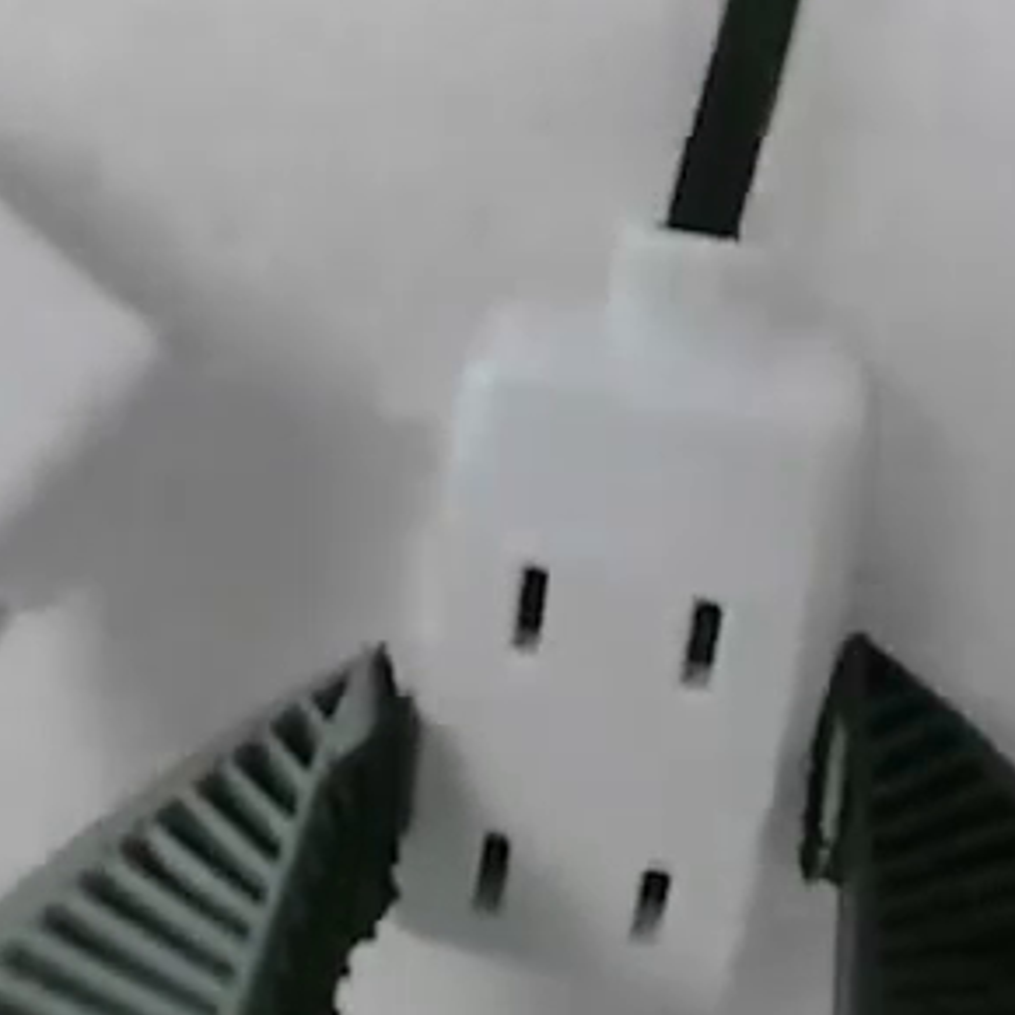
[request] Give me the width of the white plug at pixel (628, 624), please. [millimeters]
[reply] 32 mm
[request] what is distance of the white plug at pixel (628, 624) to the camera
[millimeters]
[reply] 118 mm
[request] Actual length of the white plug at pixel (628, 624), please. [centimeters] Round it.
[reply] 6 cm
